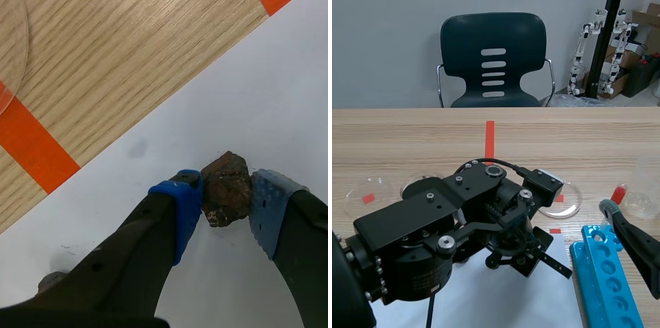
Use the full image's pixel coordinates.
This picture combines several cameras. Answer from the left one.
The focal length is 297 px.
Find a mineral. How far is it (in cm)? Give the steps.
Pixel: (227, 186)
Edge pixels: (203, 189), (251, 188)
Span in pixels = √((251 - 203)² + (189 - 188)²) = 48 px
Real span ≈ 2.1 cm
Depth = focal length × real span / span in pixels = 297 × 2.1 / 48 = 13.0 cm
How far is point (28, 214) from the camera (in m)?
0.13
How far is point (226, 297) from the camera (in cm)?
14.2
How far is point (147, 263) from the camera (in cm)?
9.0
